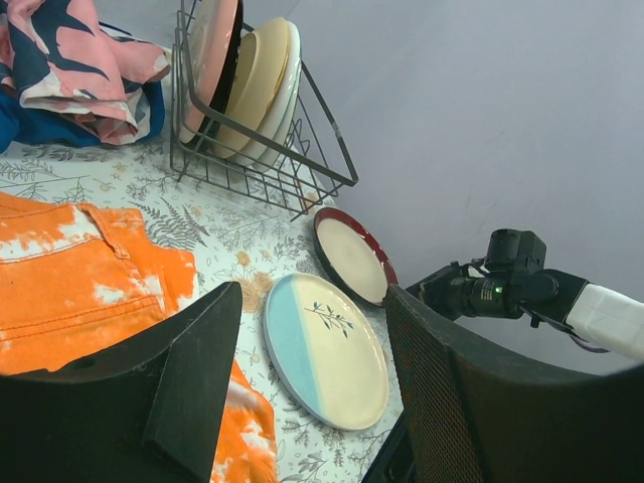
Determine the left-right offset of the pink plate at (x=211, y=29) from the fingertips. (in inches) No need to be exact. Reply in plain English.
Something like 4 inches left.
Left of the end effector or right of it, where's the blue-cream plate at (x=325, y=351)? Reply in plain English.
Should be right.
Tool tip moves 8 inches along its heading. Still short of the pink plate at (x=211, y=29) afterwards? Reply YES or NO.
YES.
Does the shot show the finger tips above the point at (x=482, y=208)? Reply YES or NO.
NO.
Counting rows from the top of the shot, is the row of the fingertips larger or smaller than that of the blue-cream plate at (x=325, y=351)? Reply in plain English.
The row number is smaller for the fingertips.
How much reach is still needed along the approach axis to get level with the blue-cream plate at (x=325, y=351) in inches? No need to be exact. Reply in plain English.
5 inches from the fingertips.
